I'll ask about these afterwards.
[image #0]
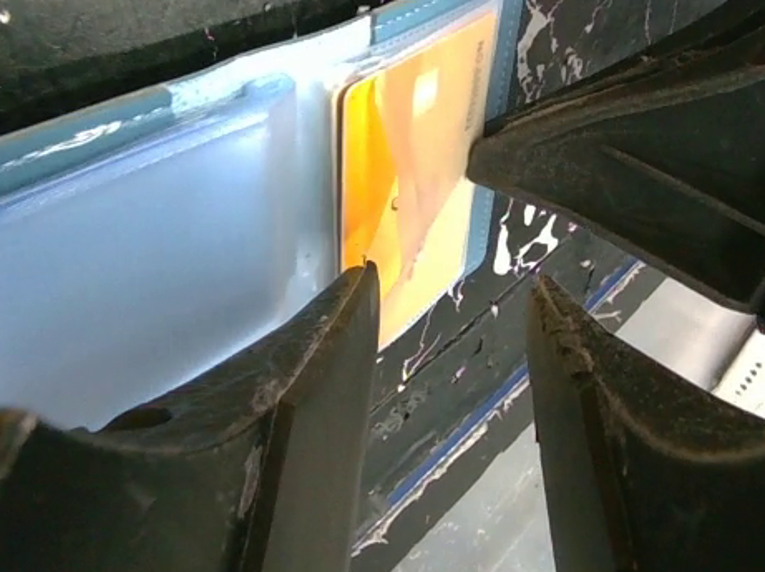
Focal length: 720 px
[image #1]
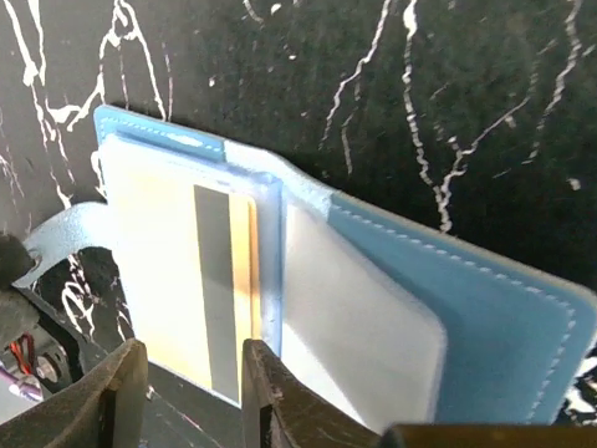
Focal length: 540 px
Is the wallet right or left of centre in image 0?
left
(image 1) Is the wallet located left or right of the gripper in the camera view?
right
